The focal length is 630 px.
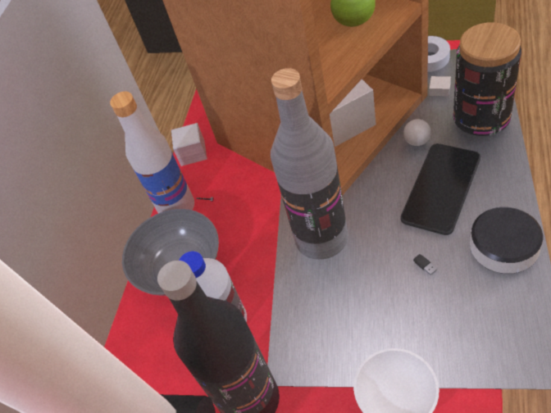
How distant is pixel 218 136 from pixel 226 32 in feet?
0.867

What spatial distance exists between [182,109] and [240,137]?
128.2cm

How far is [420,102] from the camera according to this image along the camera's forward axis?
3.308 ft

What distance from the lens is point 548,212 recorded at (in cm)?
169.0

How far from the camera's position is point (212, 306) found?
0.585 meters

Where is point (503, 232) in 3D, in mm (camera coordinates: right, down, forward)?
(288, 33, 806)

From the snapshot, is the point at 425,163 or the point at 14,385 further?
the point at 425,163

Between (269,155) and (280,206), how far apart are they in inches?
3.17

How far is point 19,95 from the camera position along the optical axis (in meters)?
0.958

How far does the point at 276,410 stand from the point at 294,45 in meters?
0.432

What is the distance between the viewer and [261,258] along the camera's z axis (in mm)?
892

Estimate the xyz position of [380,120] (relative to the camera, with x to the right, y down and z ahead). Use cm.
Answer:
(16.2, -13.4, 98.2)

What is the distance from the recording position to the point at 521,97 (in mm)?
1943

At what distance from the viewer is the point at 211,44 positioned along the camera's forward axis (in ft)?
2.693

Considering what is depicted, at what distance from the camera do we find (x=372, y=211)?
2.963ft

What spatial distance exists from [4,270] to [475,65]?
0.699 meters

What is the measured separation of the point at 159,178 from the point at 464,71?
44.5cm

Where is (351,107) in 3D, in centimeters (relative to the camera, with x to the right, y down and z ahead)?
(11.1, -14.4, 92.2)

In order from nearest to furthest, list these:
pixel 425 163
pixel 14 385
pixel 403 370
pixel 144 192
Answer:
pixel 14 385, pixel 403 370, pixel 425 163, pixel 144 192

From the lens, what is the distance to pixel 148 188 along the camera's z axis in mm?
899

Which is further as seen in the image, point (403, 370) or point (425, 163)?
point (425, 163)

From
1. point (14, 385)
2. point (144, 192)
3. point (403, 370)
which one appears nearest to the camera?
point (14, 385)
